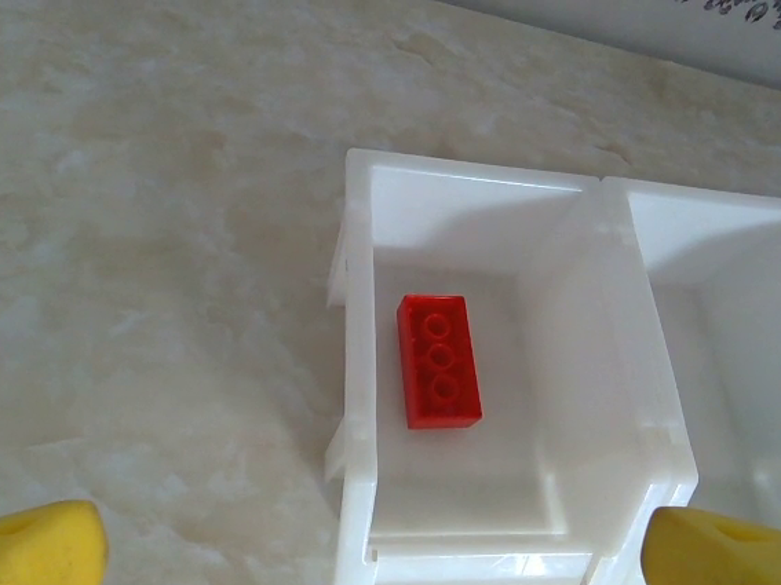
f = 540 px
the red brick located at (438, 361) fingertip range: 0.174 m
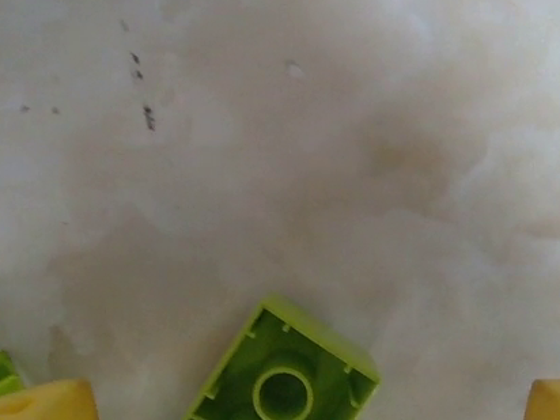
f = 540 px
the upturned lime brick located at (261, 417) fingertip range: 0.033 m
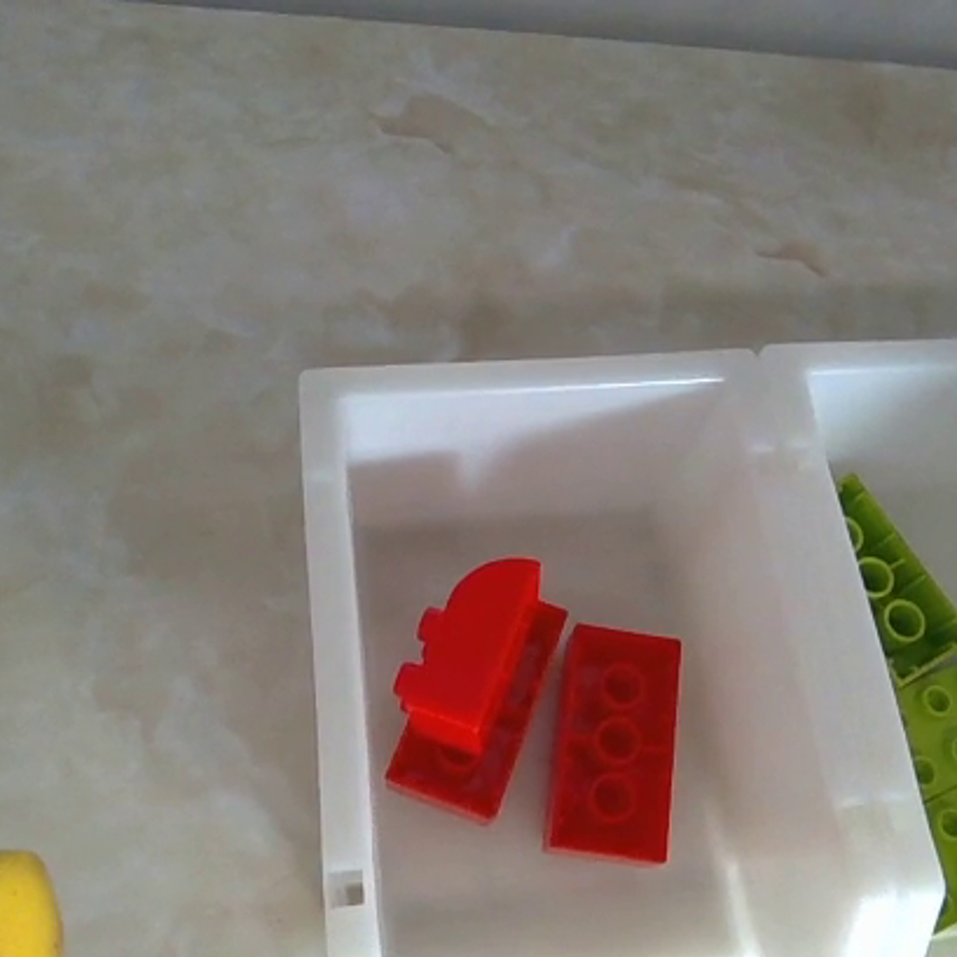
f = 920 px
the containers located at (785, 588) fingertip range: 0.146 m
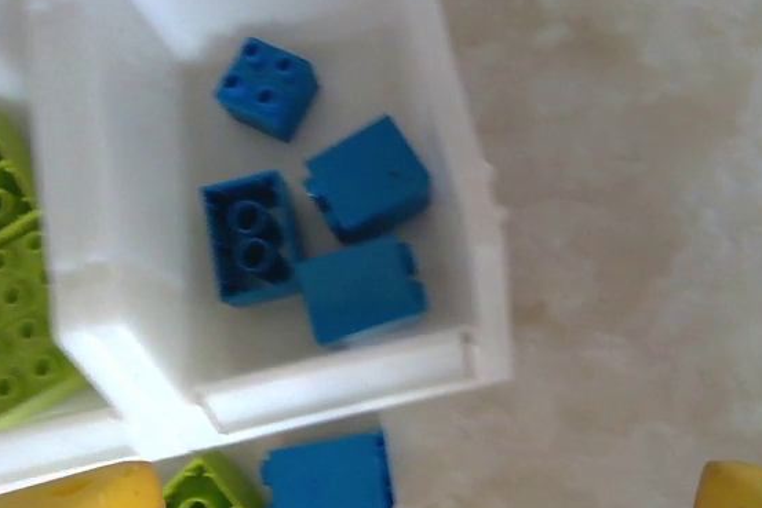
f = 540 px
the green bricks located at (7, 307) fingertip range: 0.205 m
